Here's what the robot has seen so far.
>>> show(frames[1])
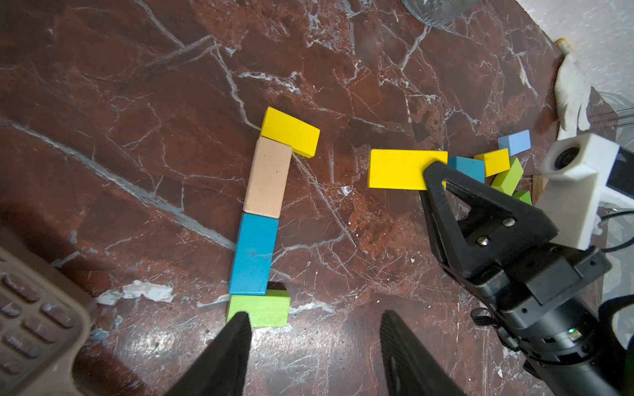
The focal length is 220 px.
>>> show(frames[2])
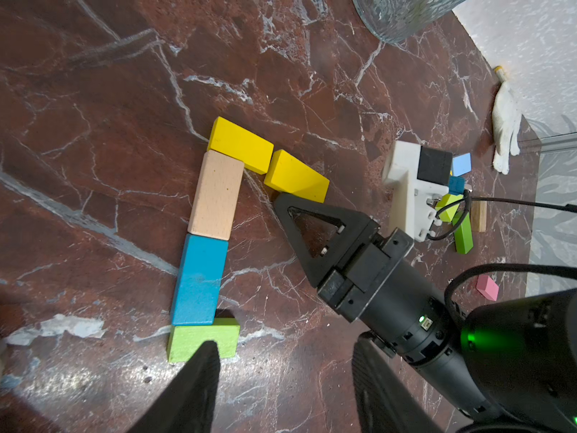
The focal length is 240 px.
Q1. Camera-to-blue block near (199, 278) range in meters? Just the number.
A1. 0.176

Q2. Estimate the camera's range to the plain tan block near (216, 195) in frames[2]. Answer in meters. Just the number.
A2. 0.182

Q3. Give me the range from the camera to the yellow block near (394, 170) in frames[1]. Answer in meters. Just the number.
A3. 0.181

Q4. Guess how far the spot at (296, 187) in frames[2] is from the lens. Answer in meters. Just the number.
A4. 0.221

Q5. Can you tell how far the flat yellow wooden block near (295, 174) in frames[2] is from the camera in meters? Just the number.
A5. 0.219

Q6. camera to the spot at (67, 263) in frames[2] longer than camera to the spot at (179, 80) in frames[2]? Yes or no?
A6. no

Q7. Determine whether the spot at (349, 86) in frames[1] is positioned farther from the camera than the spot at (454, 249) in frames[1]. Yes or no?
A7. yes

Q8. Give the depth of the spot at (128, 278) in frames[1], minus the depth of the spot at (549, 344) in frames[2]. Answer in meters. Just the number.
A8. 0.054

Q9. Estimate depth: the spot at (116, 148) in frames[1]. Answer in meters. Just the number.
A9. 0.156

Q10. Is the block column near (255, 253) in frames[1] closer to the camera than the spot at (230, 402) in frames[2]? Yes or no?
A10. yes

